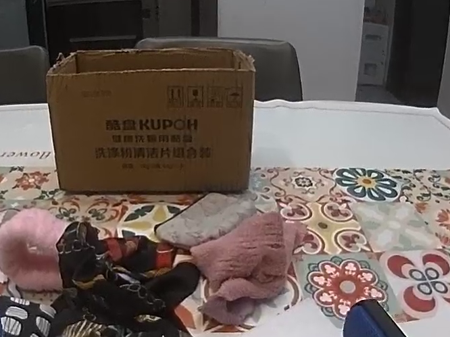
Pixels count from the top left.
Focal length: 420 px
Q1. What's the length of the vector from the grey pouch located at (204, 221) to the black patterned scarf located at (123, 312) in m? Digits only.
A1. 0.162

Q2. the open cardboard box how wide
(in m) Digits only.
A2. 0.230

Q3. which one is more distant the open cardboard box or the black patterned scarf
A3. open cardboard box

Q4. Looking at this photo, what's the depth of the grey pouch in m? Digits only.
A4. 0.430

Q5. How much distance separates the camera from the pink knit cloth in m? Digits only.
A5. 0.336

